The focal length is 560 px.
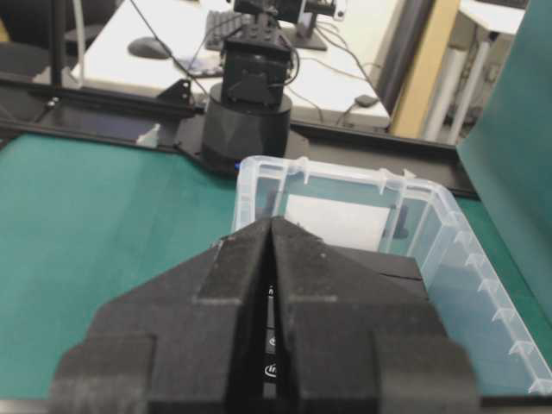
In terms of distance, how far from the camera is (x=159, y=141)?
83.1cm

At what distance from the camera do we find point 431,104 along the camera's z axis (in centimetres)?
265.6

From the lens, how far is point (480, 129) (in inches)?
37.12

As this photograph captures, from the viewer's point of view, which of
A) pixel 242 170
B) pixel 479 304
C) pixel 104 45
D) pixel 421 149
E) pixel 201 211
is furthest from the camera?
pixel 104 45

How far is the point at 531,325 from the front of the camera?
62.3 cm

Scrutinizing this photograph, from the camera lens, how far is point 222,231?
0.67 meters

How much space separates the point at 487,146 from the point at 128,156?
55.9cm

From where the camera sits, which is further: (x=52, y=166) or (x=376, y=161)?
(x=376, y=161)

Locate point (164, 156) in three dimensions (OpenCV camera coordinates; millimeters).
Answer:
(-157, -83, 807)

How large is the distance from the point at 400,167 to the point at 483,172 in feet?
0.42

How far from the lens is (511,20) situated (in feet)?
7.27

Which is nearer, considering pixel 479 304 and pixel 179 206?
pixel 479 304

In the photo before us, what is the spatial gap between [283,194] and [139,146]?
0.37 meters

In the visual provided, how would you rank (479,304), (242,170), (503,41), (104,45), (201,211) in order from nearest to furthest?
(479,304), (242,170), (201,211), (104,45), (503,41)

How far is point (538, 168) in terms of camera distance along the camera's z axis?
71.4cm

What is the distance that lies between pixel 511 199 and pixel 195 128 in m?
0.47

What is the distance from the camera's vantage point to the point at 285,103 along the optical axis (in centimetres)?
80.3

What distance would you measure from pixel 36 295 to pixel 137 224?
0.15 m

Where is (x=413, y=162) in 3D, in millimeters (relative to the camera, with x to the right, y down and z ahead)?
(235, -87, 941)

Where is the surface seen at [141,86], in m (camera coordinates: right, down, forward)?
(-0.258, -0.251, 1.103)

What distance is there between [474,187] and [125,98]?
1.912 ft

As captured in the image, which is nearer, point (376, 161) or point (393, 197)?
point (393, 197)

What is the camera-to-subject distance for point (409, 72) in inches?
87.16
